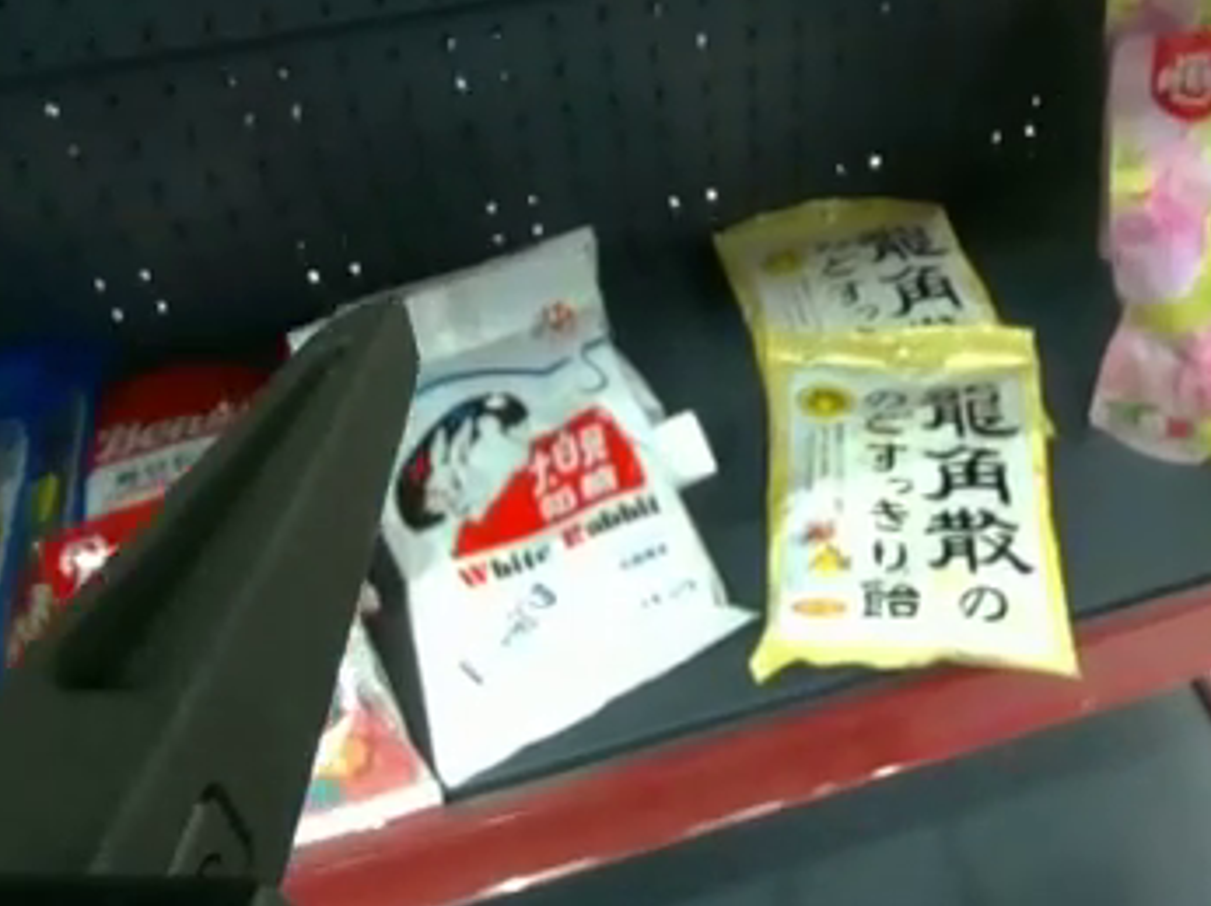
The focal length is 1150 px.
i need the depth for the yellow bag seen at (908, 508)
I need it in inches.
20.0
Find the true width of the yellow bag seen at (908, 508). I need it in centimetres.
12.3
